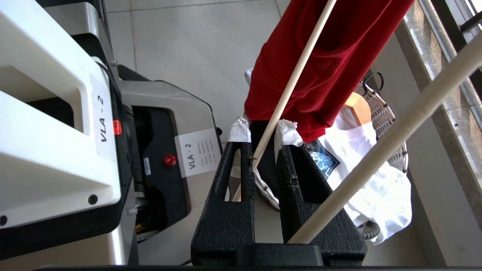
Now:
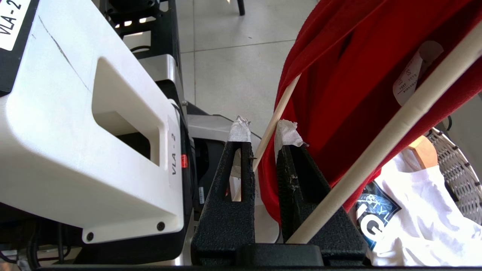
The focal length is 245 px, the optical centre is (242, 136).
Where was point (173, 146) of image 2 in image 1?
[101, 110]
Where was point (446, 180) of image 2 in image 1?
[378, 135]
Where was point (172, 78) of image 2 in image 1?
[95, 32]
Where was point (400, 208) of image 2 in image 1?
[339, 163]
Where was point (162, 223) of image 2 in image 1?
[94, 196]
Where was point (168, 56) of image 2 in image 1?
[87, 5]
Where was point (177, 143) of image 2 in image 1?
[107, 107]
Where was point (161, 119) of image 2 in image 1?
[81, 79]
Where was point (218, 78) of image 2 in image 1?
[160, 42]
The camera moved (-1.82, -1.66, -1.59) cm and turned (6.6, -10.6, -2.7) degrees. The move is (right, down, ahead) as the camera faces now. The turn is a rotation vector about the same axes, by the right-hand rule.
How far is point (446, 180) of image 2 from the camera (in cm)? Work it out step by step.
In image 1: (378, 135)
Lens distortion: small
Corrected for the turn = (378, 135) rotated by (-6.6, 10.6, 2.7) degrees = (446, 174)
Disparity in y = 174 - 180 = -6 px, too small to triangulate
Depth ≈ 54.3 cm
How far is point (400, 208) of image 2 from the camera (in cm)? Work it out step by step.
In image 1: (339, 163)
Lens distortion: small
Corrected for the turn = (339, 163) rotated by (-6.6, 10.6, 2.7) degrees = (397, 203)
Disparity in y = 203 - 208 = -5 px, too small to triangulate
Depth ≈ 46.5 cm
